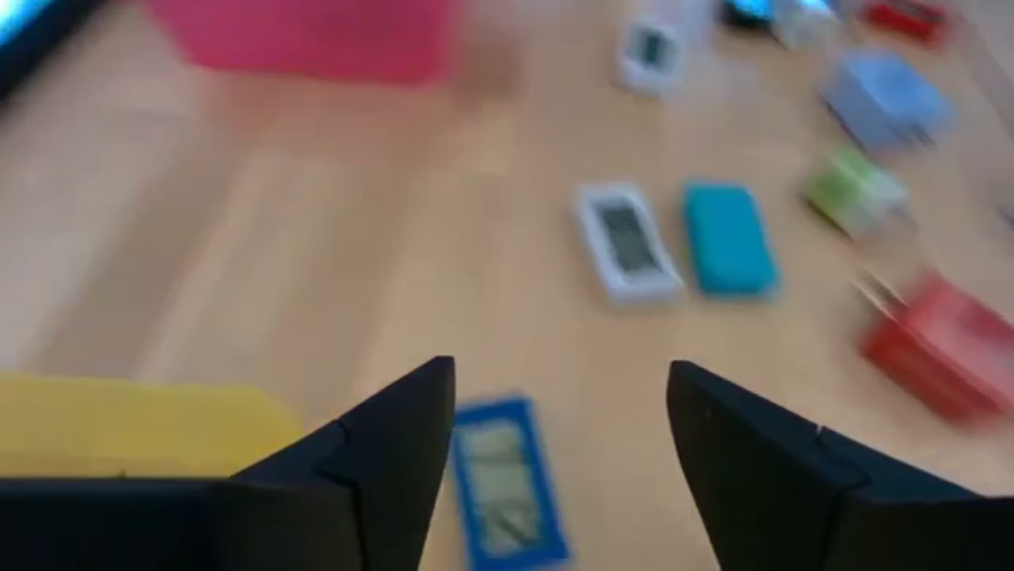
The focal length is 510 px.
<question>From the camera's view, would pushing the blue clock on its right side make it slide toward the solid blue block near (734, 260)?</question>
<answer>no</answer>
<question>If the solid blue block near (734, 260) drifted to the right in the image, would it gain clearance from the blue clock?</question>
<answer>yes</answer>
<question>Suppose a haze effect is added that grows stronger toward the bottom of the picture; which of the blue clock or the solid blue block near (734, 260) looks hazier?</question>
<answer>the blue clock</answer>
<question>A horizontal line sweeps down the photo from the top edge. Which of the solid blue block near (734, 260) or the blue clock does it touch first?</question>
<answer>the solid blue block</answer>
